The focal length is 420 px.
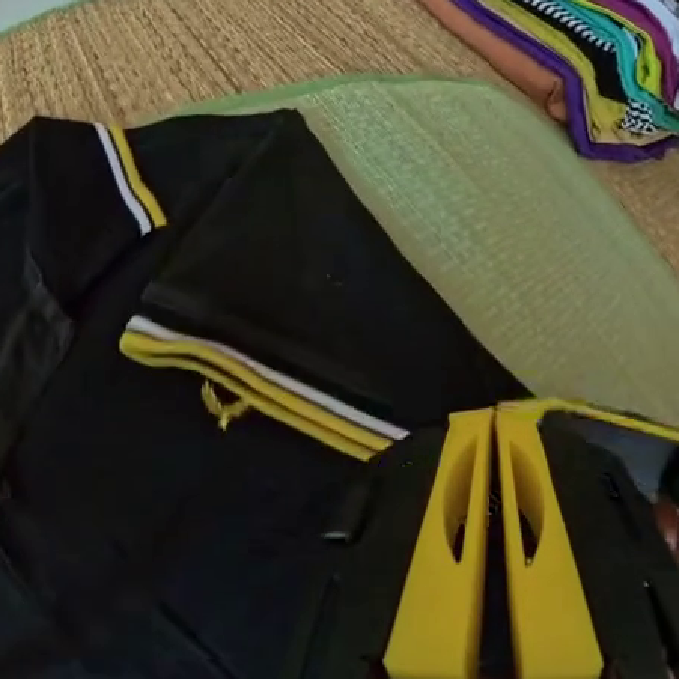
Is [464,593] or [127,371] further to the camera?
[127,371]

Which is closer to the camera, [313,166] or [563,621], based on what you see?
[563,621]

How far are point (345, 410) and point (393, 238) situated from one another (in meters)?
0.117

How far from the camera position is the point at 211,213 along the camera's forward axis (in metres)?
0.222

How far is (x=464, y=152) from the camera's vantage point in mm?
324

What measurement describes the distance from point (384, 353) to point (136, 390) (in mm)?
115

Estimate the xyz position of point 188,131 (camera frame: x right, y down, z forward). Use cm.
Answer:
(-9.8, -12.5, 24.8)

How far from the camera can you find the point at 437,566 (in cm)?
6.9

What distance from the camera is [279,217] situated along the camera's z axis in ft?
0.761

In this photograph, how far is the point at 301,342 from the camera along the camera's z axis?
203 mm

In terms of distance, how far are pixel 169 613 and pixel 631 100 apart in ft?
1.764

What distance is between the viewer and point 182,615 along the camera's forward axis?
0.140 m

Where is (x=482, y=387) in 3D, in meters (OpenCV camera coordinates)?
(0.074, 0.024, 0.214)

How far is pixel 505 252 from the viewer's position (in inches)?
11.11

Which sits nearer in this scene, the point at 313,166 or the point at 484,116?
the point at 313,166

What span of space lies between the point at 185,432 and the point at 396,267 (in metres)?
0.136

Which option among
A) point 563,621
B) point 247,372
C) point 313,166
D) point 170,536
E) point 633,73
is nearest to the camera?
point 563,621

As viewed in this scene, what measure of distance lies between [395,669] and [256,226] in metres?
0.210

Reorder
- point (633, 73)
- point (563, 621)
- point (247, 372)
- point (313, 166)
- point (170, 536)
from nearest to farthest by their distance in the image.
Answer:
point (563, 621)
point (170, 536)
point (247, 372)
point (313, 166)
point (633, 73)

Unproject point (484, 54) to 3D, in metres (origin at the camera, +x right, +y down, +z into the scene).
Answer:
(0.134, -0.340, 0.430)

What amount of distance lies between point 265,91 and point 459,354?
240 millimetres

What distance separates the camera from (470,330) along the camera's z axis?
244 mm

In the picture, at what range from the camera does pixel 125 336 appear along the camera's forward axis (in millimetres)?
184
